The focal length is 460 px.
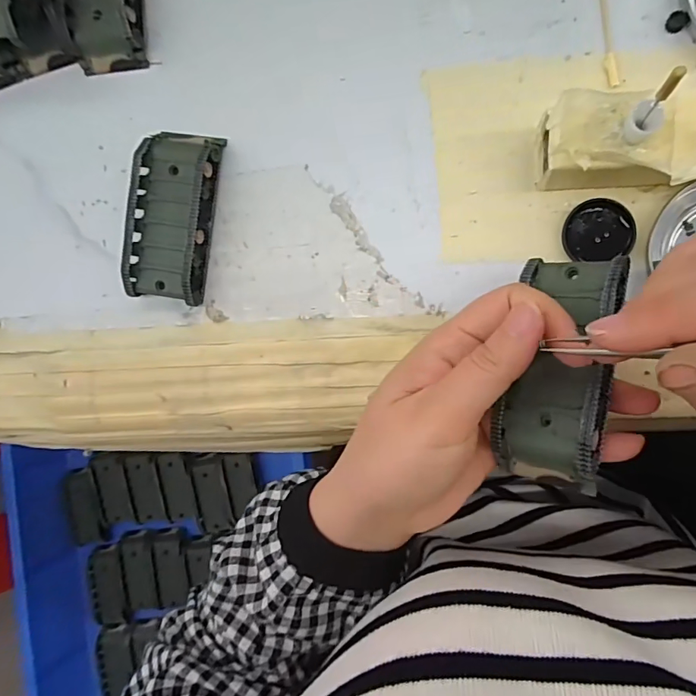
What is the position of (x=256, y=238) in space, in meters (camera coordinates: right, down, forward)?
(-0.051, -0.065, 0.283)

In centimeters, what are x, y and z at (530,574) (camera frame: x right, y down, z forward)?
(8.2, 10.1, 19.9)

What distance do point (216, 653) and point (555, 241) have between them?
11.57 inches

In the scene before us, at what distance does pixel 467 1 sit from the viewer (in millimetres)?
246

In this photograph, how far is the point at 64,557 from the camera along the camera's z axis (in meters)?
0.661

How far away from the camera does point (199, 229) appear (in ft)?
0.908

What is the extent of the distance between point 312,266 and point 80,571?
0.618 meters

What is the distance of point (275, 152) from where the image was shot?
278 mm

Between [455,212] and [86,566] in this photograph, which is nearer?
[455,212]

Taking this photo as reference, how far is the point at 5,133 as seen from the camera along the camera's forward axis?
323 millimetres

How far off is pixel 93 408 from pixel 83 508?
43.1 centimetres

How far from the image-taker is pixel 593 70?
227mm

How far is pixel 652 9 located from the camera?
0.220 meters

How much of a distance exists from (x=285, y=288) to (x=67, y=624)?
0.626 metres

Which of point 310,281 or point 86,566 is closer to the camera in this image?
point 310,281

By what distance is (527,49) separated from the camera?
0.237m

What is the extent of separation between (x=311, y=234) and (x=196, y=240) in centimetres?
6.4

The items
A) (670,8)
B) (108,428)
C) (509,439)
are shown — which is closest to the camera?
(509,439)

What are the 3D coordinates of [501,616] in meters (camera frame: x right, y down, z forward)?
(0.061, 0.105, 0.178)

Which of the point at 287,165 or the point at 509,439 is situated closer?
the point at 509,439

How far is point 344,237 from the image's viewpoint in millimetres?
268

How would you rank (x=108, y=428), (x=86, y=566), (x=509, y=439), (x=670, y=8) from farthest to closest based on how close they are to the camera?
(x=86, y=566)
(x=108, y=428)
(x=670, y=8)
(x=509, y=439)

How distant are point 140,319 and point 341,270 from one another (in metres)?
0.129
